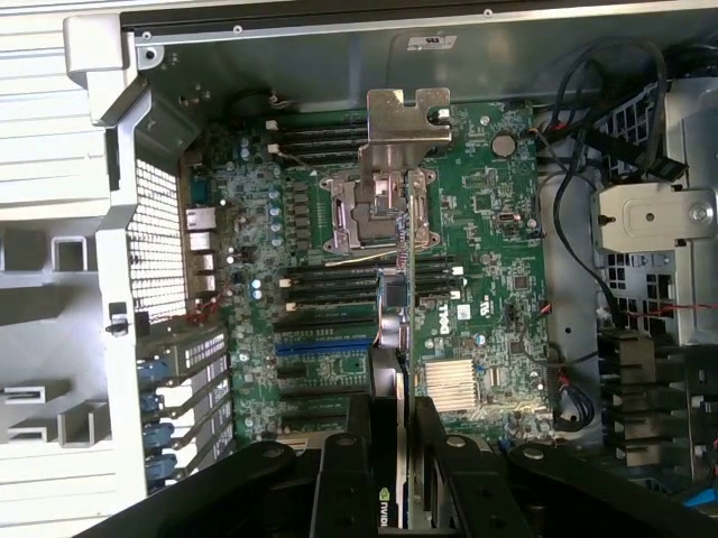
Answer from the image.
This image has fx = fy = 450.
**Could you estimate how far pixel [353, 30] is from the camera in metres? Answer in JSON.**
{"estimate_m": 0.244}

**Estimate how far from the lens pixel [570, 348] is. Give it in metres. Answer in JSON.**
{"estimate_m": 0.407}

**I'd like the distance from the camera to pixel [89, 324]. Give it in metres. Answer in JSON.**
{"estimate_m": 0.407}

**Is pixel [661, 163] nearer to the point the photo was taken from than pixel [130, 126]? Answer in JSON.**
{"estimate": false}

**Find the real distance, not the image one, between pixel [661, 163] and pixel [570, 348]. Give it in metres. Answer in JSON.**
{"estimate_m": 0.176}

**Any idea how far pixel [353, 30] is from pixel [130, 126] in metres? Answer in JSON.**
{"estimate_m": 0.139}

